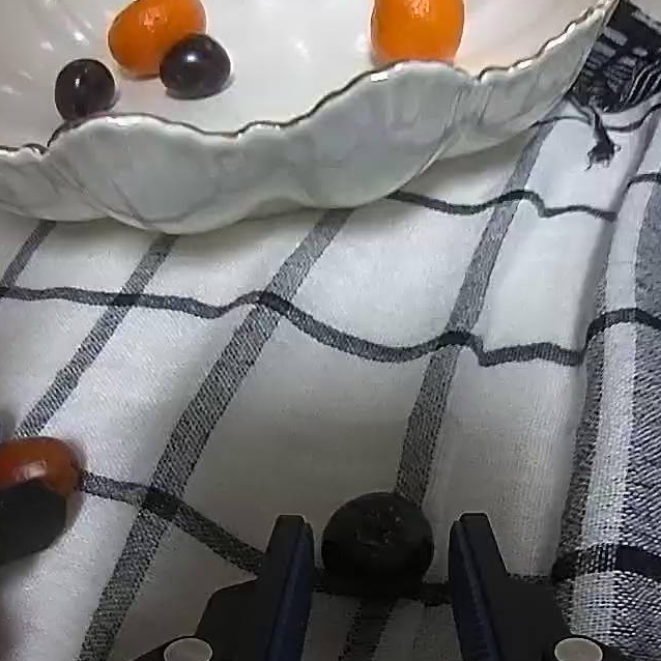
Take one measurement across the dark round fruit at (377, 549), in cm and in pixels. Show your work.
Physical size ≈ 2.2 cm
Edge pixels: (377, 492), (377, 599)
Apparent size = 599 − 492 = 107 px
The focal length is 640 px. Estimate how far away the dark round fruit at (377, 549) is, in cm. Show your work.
Distance from the camera = focal length × physical size / apparent size = 640 × 2.2 / 107 = 13.2 cm
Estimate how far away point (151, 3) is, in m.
0.24
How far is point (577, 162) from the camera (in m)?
0.22
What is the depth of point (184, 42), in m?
0.23
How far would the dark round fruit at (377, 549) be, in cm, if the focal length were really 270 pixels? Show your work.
Distance from the camera = focal length × physical size / apparent size = 270 × 2.2 / 107 = 5.6 cm
